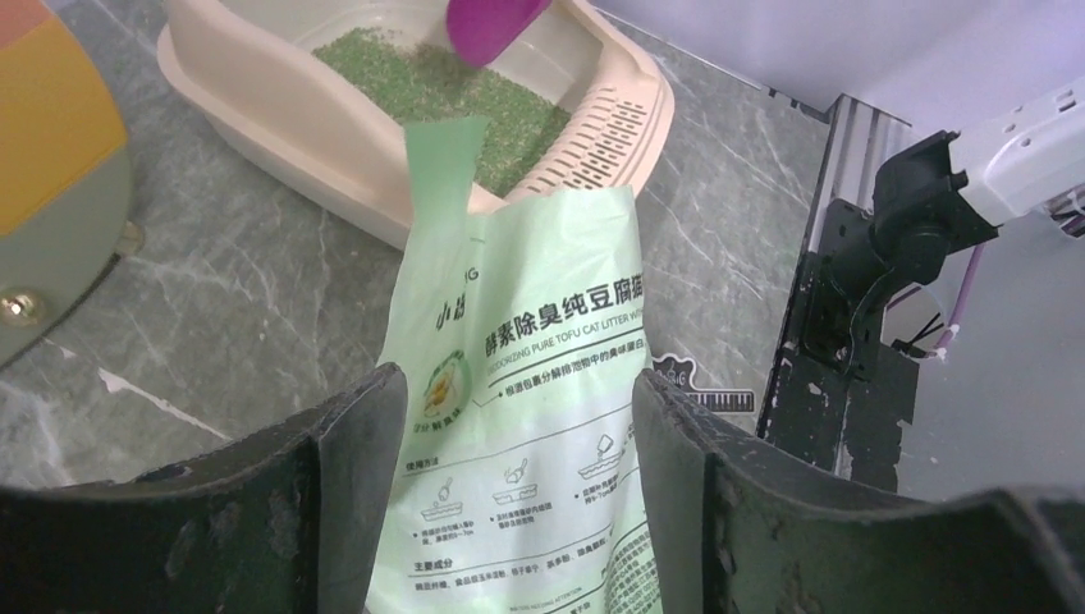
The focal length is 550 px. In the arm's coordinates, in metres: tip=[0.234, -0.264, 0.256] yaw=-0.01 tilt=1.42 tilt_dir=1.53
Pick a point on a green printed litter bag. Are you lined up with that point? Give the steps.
Green printed litter bag: pixel (513, 536)
Where the gripper would land if lowered vertically: (473, 488)
Gap right in the image ≈ 0.020 m
Gap up in the image ≈ -0.023 m
Image right, in the arm's axes = (cos(yaw), sin(yaw)) = (cos(-0.01), sin(-0.01)) = (1.000, -0.010)
Image up, in the arm's axes = (-sin(yaw), cos(yaw)) = (0.010, 1.000)
Move = gap right × image right + gap up × image up = 0.020 × (1.000, -0.010) + (-0.023) × (0.010, 1.000) = (0.020, -0.023) m
Target = tip + move = (0.234, -0.264) + (0.020, -0.023) = (0.254, -0.287) m
Length of the move = √(0.020² + (-0.023)²) = 0.030 m
Lined up (within 0.02 m)? 0.030 ≥ 0.02, so no
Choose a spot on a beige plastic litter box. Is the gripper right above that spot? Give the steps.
Beige plastic litter box: pixel (292, 115)
Where the gripper would land if lowered vertically: (473, 488)
Gap right in the image ≈ -0.132 m
Gap up in the image ≈ 0.225 m
Image right, in the arm's axes = (cos(yaw), sin(yaw)) = (cos(-0.01), sin(-0.01)) = (1.000, -0.010)
Image up, in the arm's axes = (-sin(yaw), cos(yaw)) = (0.010, 1.000)
Move = gap right × image right + gap up × image up = -0.132 × (1.000, -0.010) + 0.225 × (0.010, 1.000) = (-0.130, 0.226) m
Target = tip + move = (0.234, -0.264) + (-0.130, 0.226) = (0.104, -0.038) m
Length of the move = √((-0.130)² + 0.226²) = 0.261 m
Lined up (within 0.02 m)? 0.261 ≥ 0.02, so no
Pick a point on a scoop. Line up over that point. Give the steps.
Scoop: pixel (488, 26)
Where the gripper would land if lowered vertically: (473, 488)
Gap right in the image ≈ -0.013 m, ignoring height (the point only appears right of the landing spot because of the viewpoint)
Gap up in the image ≈ 0.331 m
Image right, in the arm's axes = (cos(yaw), sin(yaw)) = (cos(-0.01), sin(-0.01)) = (1.000, -0.010)
Image up, in the arm's axes = (-sin(yaw), cos(yaw)) = (0.010, 1.000)
Move = gap right × image right + gap up × image up = -0.013 × (1.000, -0.010) + 0.331 × (0.010, 1.000) = (-0.010, 0.331) m
Target = tip + move = (0.234, -0.264) + (-0.010, 0.331) = (0.224, 0.067) m
Length of the move = √((-0.010)² + 0.331²) = 0.331 m
Lined up to begin with (within 0.02 m)? 0.331 ≥ 0.02, so no
